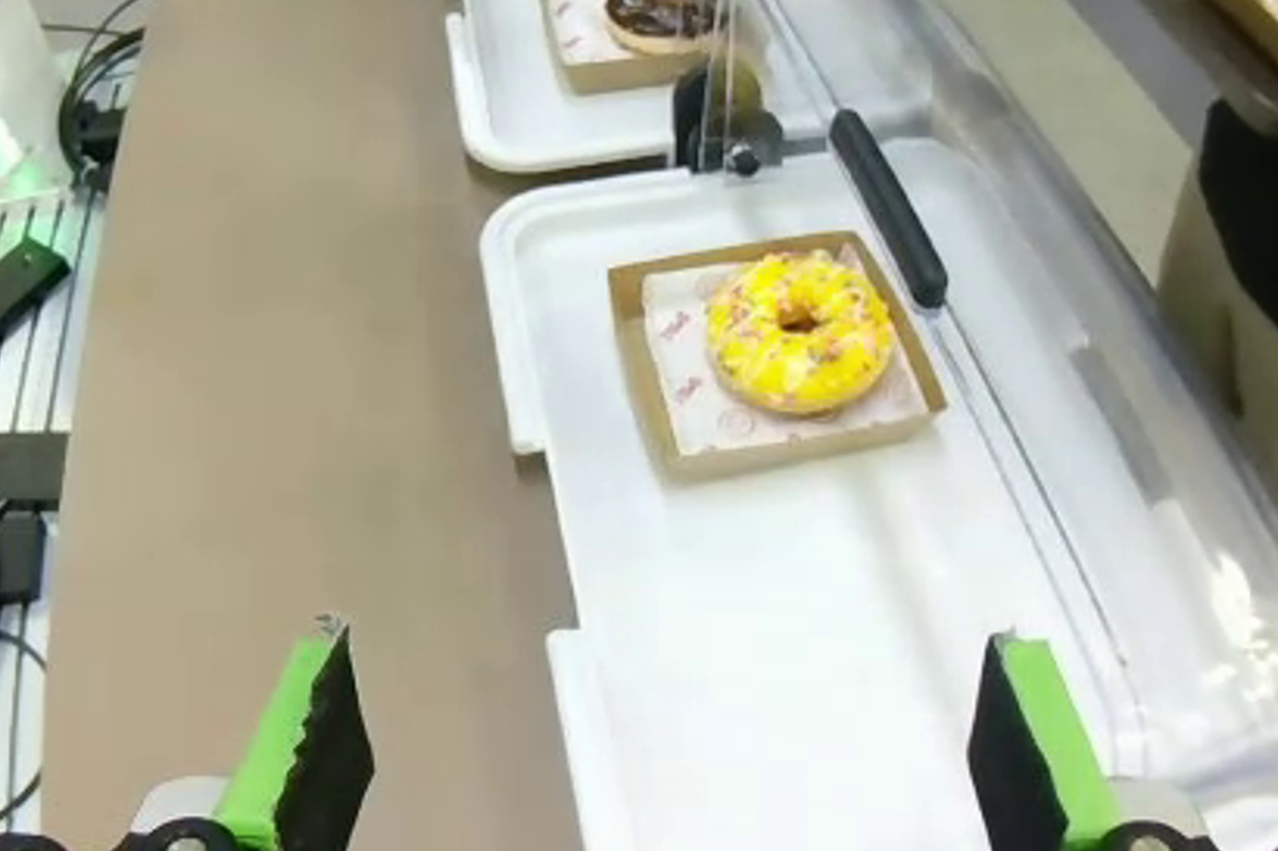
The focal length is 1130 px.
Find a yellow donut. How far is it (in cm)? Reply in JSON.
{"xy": [799, 328], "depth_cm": 57.1}
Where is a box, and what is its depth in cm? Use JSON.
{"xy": [818, 437], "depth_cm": 52.7}
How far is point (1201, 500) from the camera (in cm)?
48.9
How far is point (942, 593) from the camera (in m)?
0.48
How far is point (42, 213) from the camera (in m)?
0.91
